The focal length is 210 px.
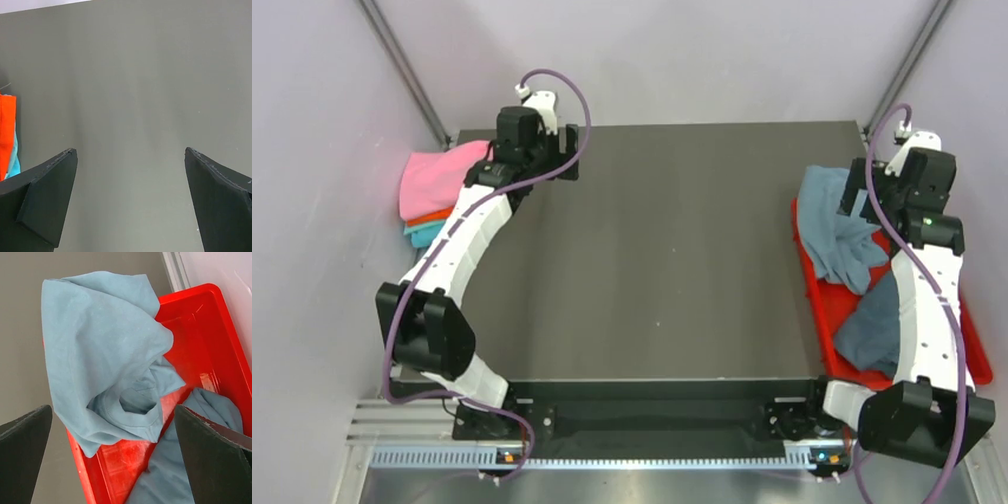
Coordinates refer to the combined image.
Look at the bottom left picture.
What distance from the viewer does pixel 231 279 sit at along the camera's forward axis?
1.082ft

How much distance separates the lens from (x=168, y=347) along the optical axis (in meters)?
0.332

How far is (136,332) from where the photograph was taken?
29.4cm

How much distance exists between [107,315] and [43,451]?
19.8cm

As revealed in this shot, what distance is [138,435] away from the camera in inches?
12.93

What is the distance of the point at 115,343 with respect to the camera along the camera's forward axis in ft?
0.946

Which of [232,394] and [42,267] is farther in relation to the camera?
[42,267]

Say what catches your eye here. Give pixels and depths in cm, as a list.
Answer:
- red tray (212,341): 36.8 cm
- crumpled blue-grey shirt (102,346): 28.0 cm

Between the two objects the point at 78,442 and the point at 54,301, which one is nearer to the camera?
the point at 54,301

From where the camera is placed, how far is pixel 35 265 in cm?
40.4

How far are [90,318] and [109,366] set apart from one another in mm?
70

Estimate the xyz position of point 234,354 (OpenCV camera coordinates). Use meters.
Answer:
(0.167, -0.037, 0.321)

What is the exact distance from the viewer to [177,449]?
13.93 inches

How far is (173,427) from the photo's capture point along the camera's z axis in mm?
370

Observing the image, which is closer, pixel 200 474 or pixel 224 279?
pixel 200 474

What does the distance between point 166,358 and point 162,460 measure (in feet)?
0.601

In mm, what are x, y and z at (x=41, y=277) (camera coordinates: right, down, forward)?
(-168, -202, 402)

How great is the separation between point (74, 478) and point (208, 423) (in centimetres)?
33.4
